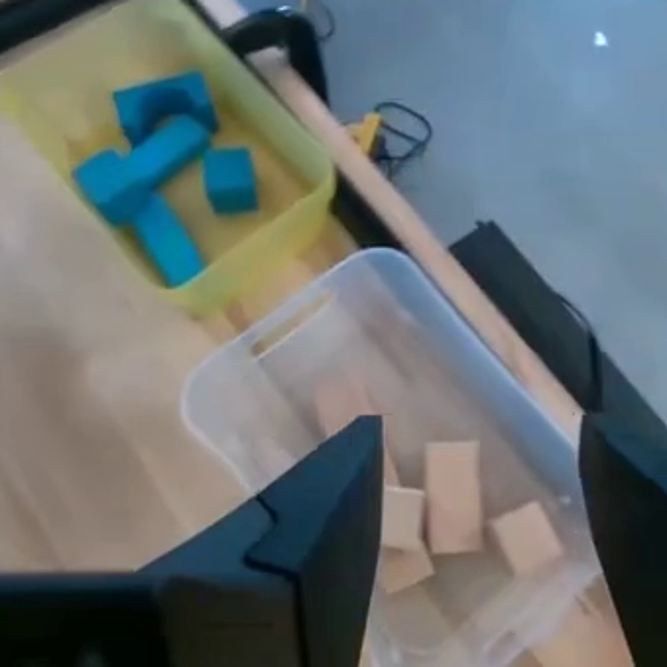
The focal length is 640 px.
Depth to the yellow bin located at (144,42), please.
427 mm.
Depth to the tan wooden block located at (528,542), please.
345 mm.
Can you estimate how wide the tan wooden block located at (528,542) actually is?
30 mm.
